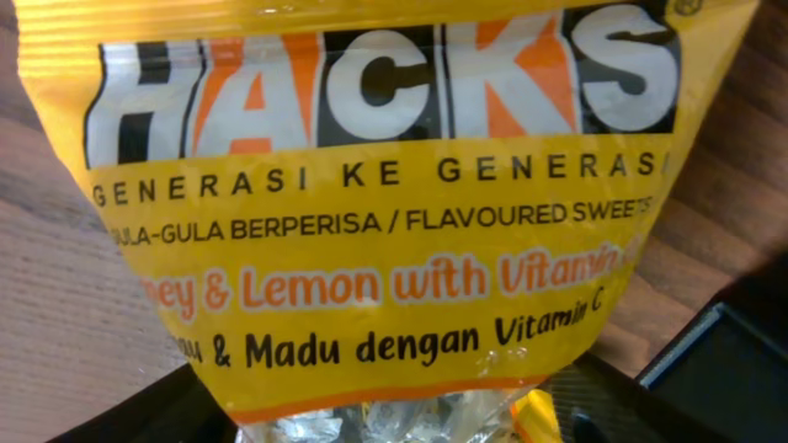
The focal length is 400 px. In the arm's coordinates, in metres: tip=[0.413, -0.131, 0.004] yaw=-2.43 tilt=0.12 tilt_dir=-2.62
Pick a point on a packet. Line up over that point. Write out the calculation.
Packet: at (384, 271)
Spot straight below the gripper: (387, 323)
Gap right in the image ≈ -0.004 m
Gap up in the image ≈ 0.042 m
Image right, in the arm's axes = (cos(yaw), sin(yaw)) = (cos(-2.43), sin(-2.43)) = (-0.757, -0.653)
Image up, in the arm's axes = (-sin(yaw), cos(yaw)) = (0.653, -0.757)
Move = gap right × image right + gap up × image up = -0.004 × (-0.757, -0.653) + 0.042 × (0.653, -0.757) = (0.030, -0.029) m
New position = tip + move = (0.413, -0.131) + (0.030, -0.029) = (0.443, -0.160) m
Length of the move = √(0.030² + (-0.029)²) = 0.042 m
Lined up already (within 0.02 m)? 0.042 ≥ 0.02, so no
